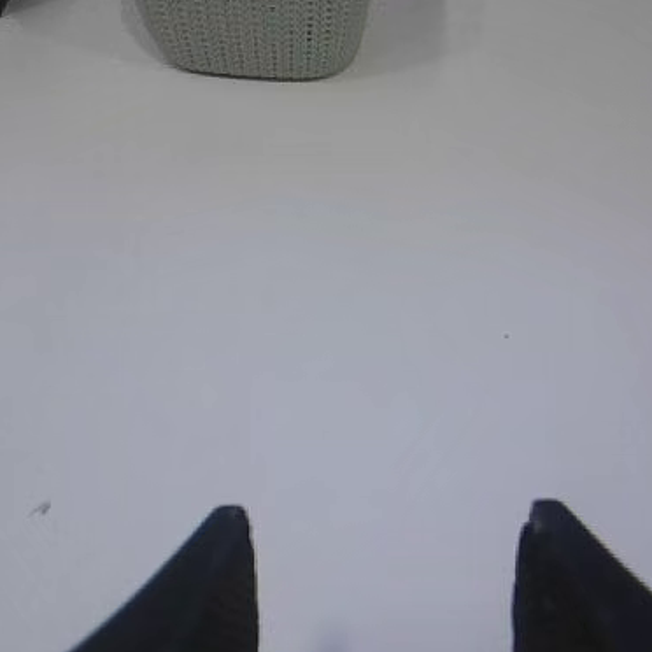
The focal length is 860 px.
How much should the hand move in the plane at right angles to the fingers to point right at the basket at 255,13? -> left: 6.4 cm, then up: 4.3 cm
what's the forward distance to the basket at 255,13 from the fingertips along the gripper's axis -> 42.8 cm
